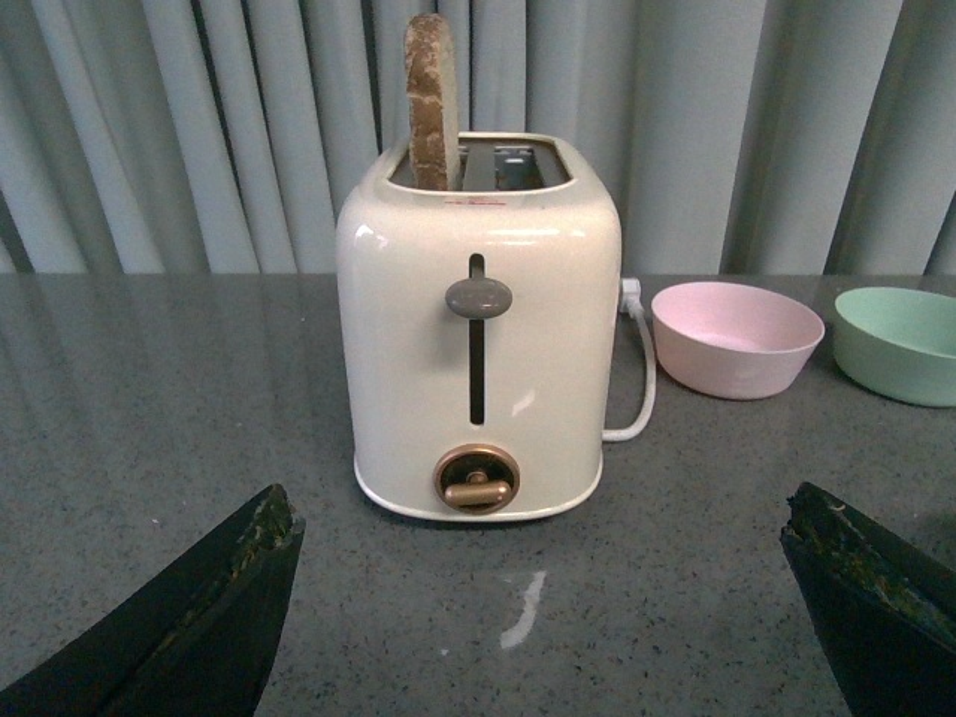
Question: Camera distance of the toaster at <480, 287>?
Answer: Looks like 21.2 centimeters.

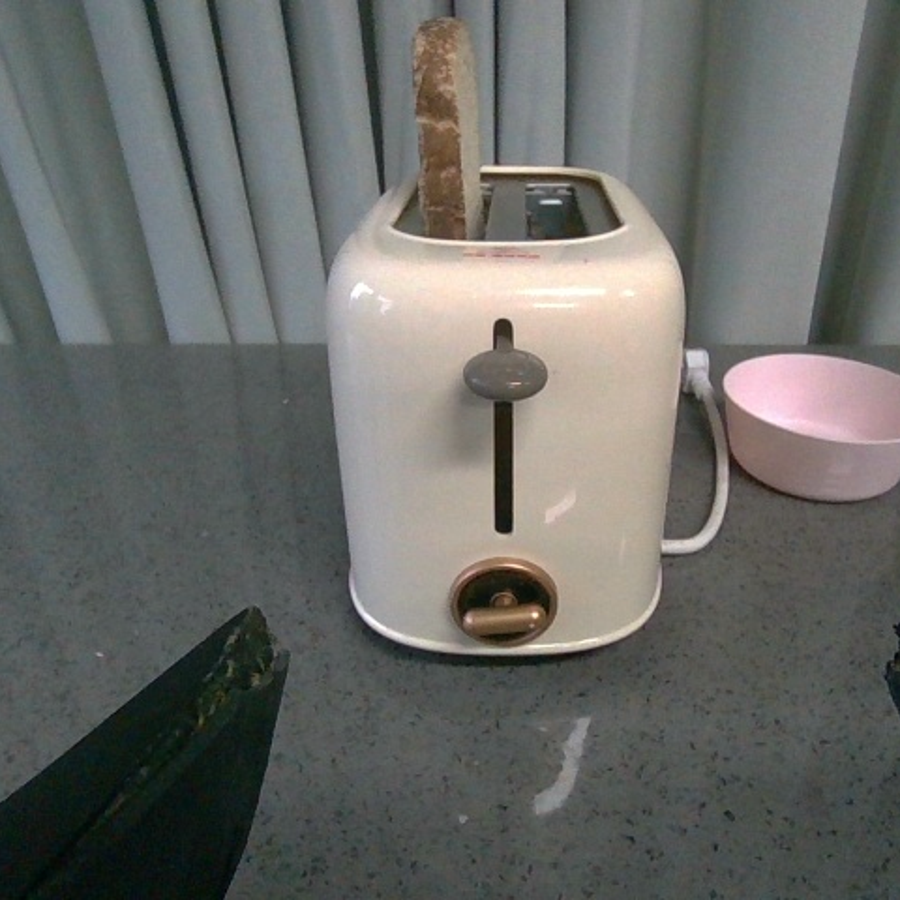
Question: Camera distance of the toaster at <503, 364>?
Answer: Looks like 21.0 centimeters.

